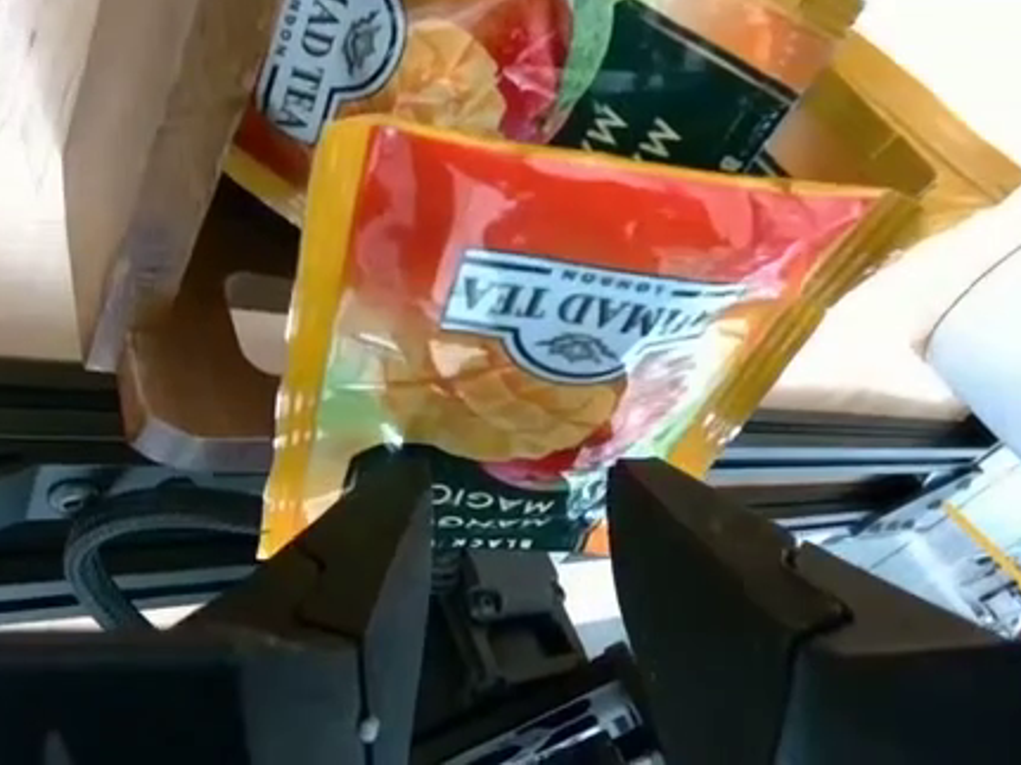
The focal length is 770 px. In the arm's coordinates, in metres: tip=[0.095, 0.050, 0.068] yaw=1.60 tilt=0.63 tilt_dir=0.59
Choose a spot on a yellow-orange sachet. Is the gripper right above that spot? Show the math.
Yellow-orange sachet: at (560, 316)
Spot straight below the gripper: (519, 470)
Error right in the image: about 0.006 m
Error up in the image: about 0.026 m
Image right, in the arm's axes = (cos(yaw), sin(yaw)) = (cos(1.60), sin(1.60)) = (-0.029, 1.000)
Image up, in the arm's axes = (-sin(yaw), cos(yaw)) = (-1.000, -0.029)
Move = error right * image right + error up * image up = 0.006 * (-0.029, 1.000) + 0.026 * (-1.000, -0.029) = (-0.026, 0.005) m
Target = tip + move = (0.095, 0.050) + (-0.026, 0.005) = (0.069, 0.055) m
Distance to move = sqrt((-0.026)^2 + 0.005^2) = 0.026 m
Lined up (within 0.02 m)? 0.026 >= 0.02, so no
